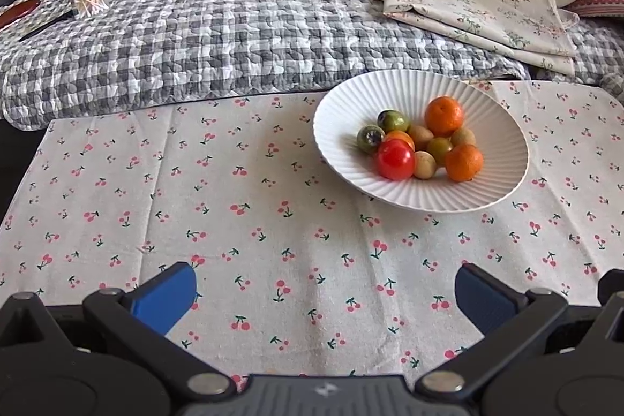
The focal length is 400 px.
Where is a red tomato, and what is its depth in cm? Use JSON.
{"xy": [395, 159], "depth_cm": 34.7}
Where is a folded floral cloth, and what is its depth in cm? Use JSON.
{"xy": [485, 10], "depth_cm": 58.5}
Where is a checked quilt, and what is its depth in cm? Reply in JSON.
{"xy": [223, 38], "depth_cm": 47.9}
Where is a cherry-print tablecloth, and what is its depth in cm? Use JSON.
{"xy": [276, 241], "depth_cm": 33.5}
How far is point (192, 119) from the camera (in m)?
0.449
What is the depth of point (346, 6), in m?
0.556
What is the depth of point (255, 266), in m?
0.318
